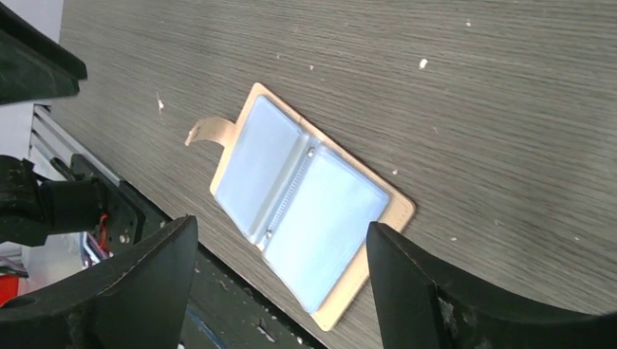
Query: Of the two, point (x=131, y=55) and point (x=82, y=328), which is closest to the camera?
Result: Point (x=82, y=328)
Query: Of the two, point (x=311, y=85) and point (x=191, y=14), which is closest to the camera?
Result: Point (x=311, y=85)
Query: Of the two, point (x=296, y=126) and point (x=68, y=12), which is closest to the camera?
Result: Point (x=296, y=126)
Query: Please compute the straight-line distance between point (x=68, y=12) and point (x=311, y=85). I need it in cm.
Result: 47.9 centimeters
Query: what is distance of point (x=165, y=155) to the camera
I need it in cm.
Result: 40.1 centimeters
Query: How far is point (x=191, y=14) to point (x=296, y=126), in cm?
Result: 17.8 centimeters
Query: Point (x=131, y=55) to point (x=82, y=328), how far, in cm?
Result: 44.1 centimeters
